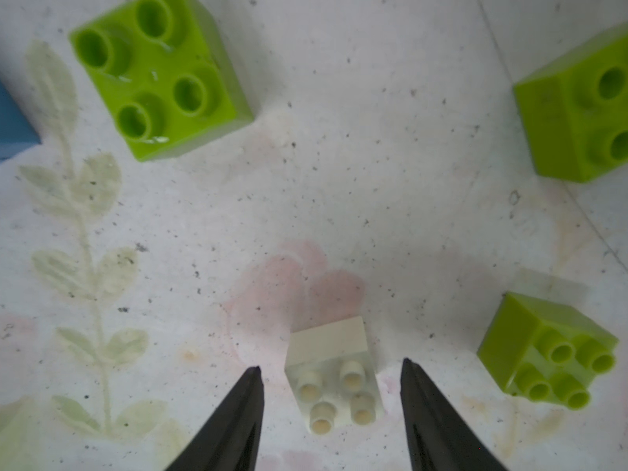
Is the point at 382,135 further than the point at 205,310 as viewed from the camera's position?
No

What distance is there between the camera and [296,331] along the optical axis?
0.116m

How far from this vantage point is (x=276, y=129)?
91mm

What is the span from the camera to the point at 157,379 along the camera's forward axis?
0.127 metres

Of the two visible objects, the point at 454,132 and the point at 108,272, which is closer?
the point at 454,132

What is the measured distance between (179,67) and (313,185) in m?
0.049

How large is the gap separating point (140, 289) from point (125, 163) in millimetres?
47

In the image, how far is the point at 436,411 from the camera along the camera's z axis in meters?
0.072

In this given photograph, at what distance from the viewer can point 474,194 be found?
0.095 meters

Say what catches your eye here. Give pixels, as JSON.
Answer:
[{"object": "white square brick", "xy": [332, 347]}]

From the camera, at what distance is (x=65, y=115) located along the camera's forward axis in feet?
0.306

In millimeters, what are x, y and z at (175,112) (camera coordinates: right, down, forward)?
(-37, -31, 72)

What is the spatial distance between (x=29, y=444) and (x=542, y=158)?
0.844 feet

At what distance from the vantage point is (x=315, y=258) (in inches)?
4.14

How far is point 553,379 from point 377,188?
0.314 ft

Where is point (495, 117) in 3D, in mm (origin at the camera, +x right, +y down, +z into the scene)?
(63, -38, 87)

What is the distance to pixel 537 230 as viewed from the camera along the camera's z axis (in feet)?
0.321
